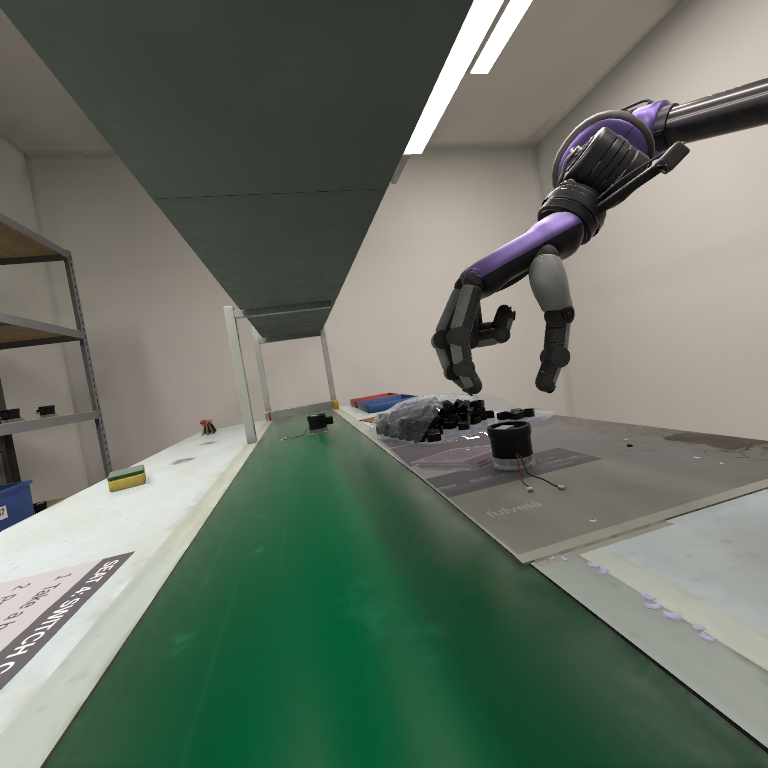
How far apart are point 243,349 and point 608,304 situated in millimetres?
2811

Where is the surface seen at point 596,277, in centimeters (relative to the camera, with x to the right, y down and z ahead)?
(167.8, -84.1, 287.9)

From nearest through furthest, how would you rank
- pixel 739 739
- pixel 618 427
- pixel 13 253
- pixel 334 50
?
pixel 739 739
pixel 334 50
pixel 618 427
pixel 13 253

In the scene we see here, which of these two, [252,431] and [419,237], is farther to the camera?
[419,237]

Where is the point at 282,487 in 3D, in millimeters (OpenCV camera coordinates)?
(-168, 172, 605)

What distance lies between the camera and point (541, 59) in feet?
7.557

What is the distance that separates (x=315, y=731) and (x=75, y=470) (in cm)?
301.7

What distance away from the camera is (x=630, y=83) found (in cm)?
237.7

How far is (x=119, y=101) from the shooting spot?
11.91 inches

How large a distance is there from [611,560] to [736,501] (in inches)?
6.27

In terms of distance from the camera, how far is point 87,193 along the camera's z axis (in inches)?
98.56

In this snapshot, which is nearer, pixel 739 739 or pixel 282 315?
pixel 739 739

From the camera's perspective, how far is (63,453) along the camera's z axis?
2.312 m

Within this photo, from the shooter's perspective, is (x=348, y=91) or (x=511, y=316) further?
(x=511, y=316)

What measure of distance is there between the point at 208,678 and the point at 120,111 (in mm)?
438

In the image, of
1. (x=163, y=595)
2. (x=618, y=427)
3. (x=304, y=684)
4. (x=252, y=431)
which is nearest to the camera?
(x=304, y=684)

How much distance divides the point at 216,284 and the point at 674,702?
300.7 centimetres

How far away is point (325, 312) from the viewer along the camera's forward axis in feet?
4.665

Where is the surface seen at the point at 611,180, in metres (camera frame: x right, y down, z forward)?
(0.317, -0.283, 0.507)

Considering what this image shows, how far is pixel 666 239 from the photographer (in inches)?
91.28

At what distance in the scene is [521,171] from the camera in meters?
3.271

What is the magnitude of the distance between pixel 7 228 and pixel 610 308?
3.591 m

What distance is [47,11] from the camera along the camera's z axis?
0.747 feet
